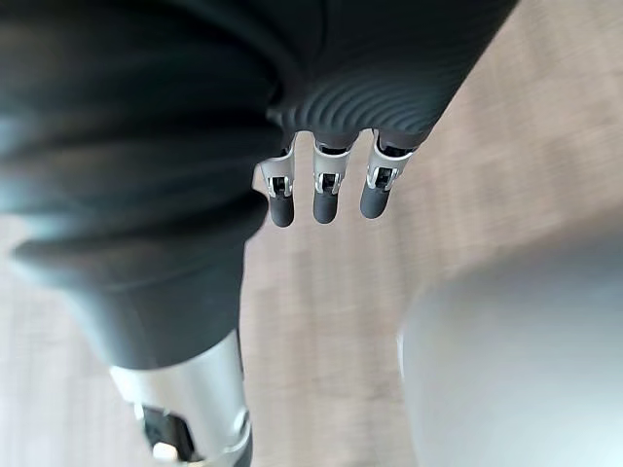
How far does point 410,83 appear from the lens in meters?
0.072

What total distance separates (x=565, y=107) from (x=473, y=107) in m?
0.150

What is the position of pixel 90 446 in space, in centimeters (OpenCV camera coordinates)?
(-56.2, 52.7, 77.0)

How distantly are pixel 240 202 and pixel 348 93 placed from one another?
3.7 cm

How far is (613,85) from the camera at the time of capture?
0.506 m

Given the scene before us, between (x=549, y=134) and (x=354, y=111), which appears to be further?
(x=549, y=134)

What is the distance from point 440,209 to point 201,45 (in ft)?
1.996

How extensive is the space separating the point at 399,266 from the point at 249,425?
1.776ft

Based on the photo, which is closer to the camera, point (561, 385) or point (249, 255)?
point (561, 385)

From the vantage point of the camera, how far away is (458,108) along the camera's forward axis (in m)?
0.591

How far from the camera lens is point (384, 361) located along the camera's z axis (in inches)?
22.28

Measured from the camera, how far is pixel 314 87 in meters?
0.062

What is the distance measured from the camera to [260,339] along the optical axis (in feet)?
2.159

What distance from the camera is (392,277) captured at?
1.913 ft

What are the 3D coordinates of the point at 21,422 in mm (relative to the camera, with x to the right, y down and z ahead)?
(-851, 534, 871)

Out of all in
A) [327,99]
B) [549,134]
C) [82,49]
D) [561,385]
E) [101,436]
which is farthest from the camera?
[101,436]

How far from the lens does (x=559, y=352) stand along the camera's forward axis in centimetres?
20.8

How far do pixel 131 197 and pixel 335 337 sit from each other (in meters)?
0.596

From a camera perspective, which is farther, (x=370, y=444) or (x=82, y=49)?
(x=370, y=444)

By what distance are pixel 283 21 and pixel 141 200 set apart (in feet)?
0.109

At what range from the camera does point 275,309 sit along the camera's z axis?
2.152ft

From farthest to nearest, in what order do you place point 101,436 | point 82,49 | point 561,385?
point 101,436 > point 561,385 > point 82,49

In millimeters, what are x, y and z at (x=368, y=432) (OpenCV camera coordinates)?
(121, 350, 556)
